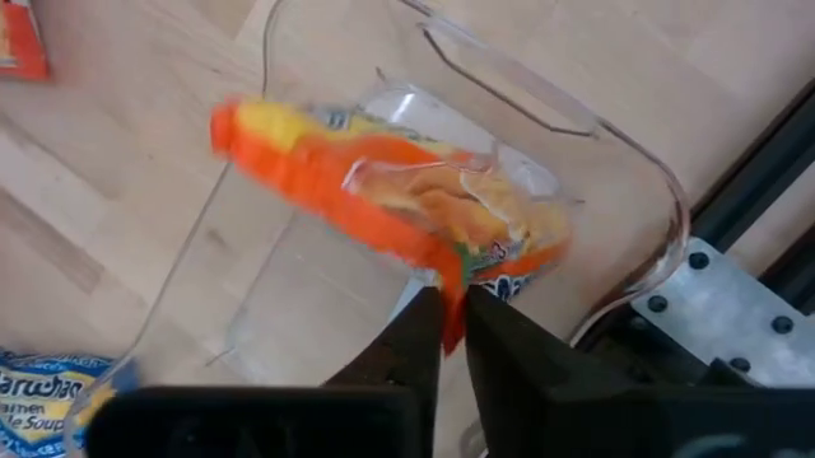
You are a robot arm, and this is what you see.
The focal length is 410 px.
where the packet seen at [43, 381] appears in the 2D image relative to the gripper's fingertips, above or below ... below
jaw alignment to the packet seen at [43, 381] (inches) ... 10 left / 5 down
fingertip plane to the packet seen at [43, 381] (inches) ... 5
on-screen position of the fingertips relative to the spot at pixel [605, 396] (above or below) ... above
